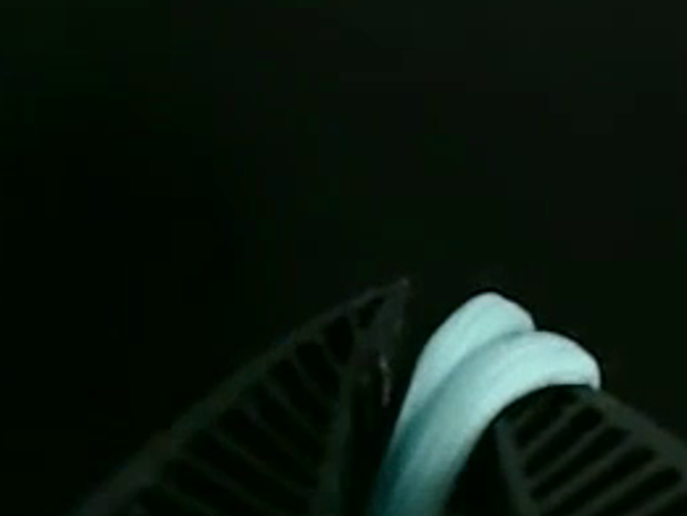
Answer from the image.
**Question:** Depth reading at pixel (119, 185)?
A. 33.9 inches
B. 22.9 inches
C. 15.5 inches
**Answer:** C.

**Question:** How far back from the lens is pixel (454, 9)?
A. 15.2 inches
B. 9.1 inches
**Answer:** A.

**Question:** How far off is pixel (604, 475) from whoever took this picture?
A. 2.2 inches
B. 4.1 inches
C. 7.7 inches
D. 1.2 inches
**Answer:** B.

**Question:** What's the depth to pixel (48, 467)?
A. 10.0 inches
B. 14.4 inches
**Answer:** B.

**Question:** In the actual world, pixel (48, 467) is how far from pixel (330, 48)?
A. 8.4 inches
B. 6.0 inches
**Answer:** B.

